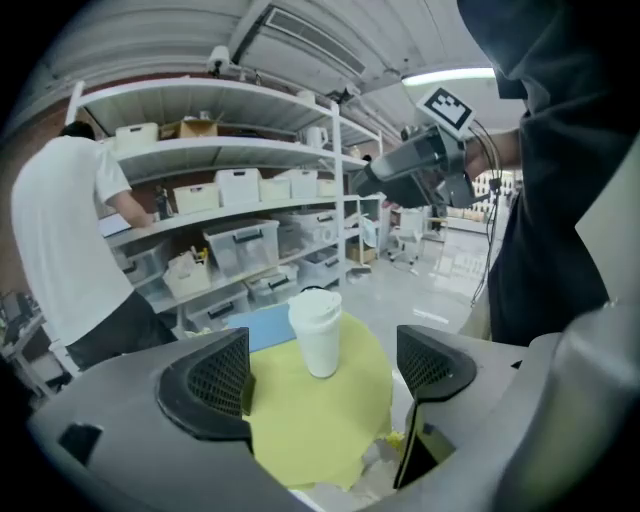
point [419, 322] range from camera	1165 mm
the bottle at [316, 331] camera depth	210 mm
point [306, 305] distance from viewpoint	227 mm
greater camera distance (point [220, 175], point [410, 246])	point [410, 246]
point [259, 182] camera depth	897 mm
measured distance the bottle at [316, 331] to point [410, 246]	2463 mm
